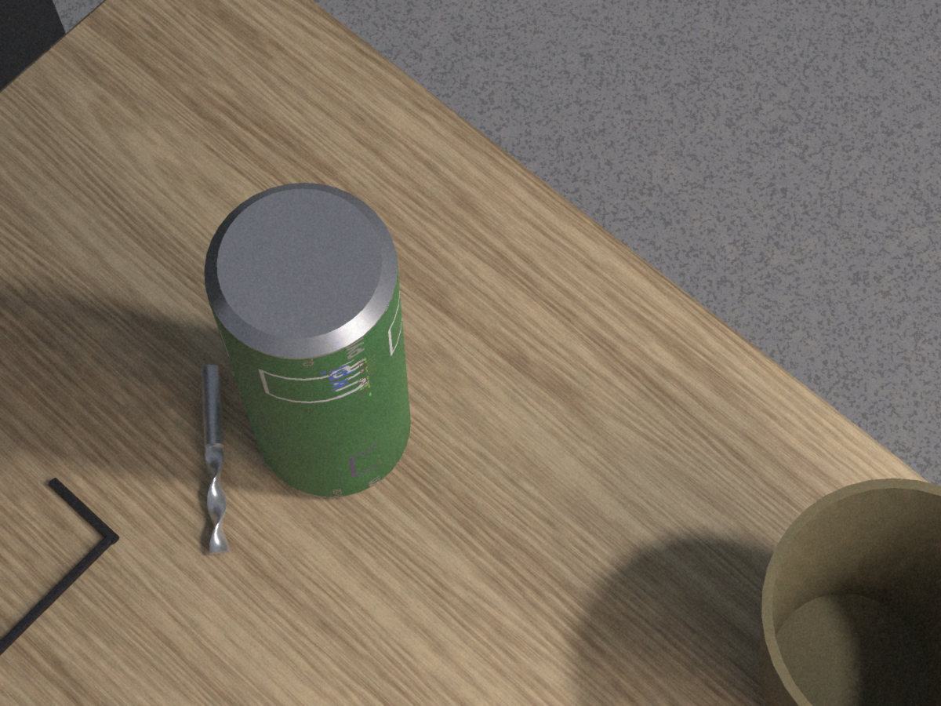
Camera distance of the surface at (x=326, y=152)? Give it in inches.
About 24.6 in.
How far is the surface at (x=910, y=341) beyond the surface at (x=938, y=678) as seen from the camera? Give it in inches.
About 33.7 in.
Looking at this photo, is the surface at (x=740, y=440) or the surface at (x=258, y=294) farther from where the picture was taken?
The surface at (x=740, y=440).
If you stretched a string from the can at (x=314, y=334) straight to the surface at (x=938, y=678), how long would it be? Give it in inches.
About 9.4 in.
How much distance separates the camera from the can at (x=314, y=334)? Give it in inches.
About 17.8 in.
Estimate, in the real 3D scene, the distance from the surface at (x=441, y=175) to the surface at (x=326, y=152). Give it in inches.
About 1.7 in.
